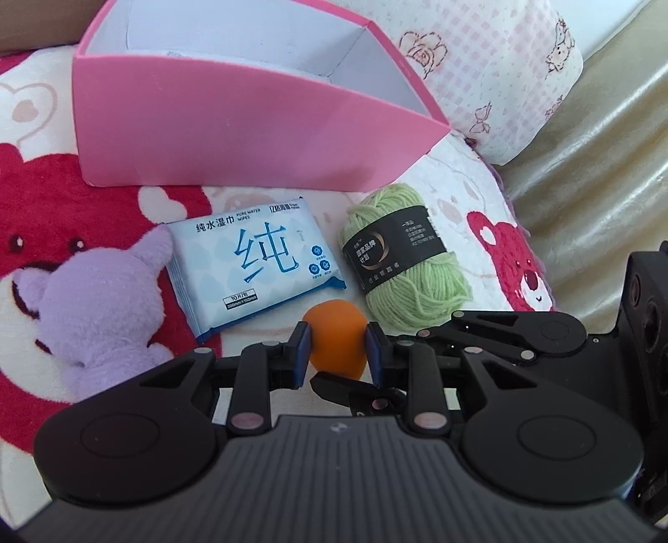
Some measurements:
Operator: Is the spot at pixel (532, 154) farther from the camera than the spot at pixel (233, 252)?
Robot: Yes
Operator: Looking at this photo, is the spot at pixel (147, 333) farther from the camera than the spot at pixel (342, 228)?
Robot: No
Operator: Now find how far the spot at pixel (453, 185) is from the spot at pixel (532, 154). A rough figure will do. Say it as you would aloud.
Robot: Twenty inches
Operator: What's the camera's distance to the spot at pixel (204, 166)? A rough figure will do. Say it as you would aloud.
Robot: Eight inches
